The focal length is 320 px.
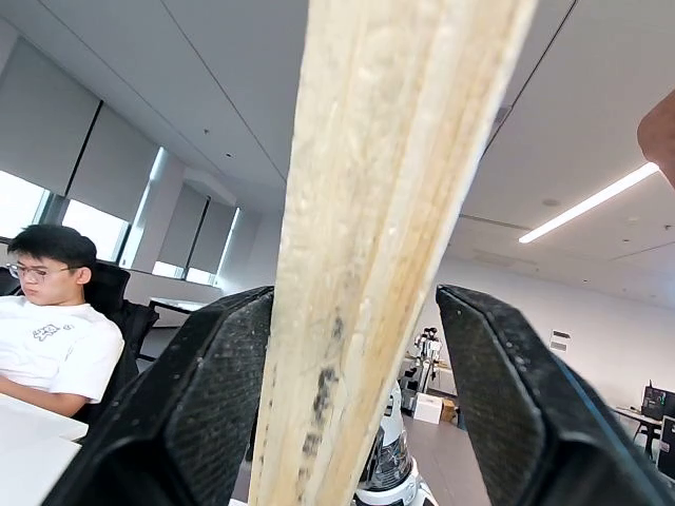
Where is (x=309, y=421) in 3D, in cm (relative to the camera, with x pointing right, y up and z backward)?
(-1.1, -4.3, -9.4)

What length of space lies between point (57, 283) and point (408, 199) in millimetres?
1335

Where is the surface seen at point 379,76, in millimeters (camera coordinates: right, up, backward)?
(7, 46, -75)

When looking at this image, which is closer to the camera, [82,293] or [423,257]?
[423,257]

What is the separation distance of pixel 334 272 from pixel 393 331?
22mm

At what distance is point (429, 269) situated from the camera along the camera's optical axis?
81 mm

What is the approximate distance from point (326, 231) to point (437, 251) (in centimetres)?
2.9

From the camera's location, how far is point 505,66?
0.228ft

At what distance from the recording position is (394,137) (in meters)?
0.076

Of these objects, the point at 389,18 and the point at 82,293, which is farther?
the point at 82,293

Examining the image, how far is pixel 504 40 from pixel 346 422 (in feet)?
0.333

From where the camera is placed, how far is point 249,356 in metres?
0.077

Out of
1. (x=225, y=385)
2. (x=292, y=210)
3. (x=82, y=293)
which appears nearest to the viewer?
(x=225, y=385)

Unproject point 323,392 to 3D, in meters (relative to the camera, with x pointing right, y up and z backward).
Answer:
(-0.007, -0.034, -0.091)

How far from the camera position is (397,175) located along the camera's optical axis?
0.251 ft

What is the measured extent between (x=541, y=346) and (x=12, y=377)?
1.302m

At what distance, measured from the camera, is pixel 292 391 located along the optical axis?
95 mm

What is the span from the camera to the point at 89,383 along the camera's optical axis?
0.962 meters

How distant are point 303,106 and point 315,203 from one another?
0.025 m

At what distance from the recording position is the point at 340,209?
82 millimetres

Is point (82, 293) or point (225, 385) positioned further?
point (82, 293)

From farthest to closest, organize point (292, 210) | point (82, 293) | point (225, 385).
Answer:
point (82, 293), point (292, 210), point (225, 385)

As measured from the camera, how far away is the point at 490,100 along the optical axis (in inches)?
2.82
